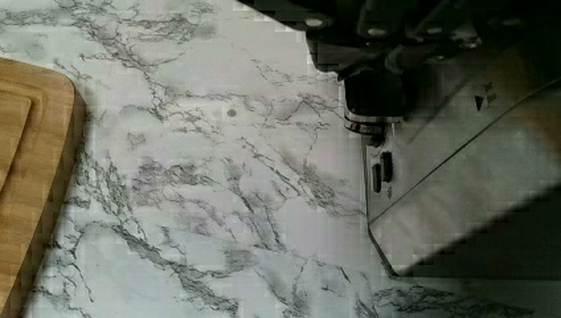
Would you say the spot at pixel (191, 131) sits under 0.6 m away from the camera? yes
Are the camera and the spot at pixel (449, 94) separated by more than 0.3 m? no
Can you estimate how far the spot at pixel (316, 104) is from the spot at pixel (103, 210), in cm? It's about 15.7 cm.
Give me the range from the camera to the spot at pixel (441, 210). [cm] Close to 16.3 cm.
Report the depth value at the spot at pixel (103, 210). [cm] Roughly 24.7 cm.
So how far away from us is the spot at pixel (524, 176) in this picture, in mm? 123 mm.
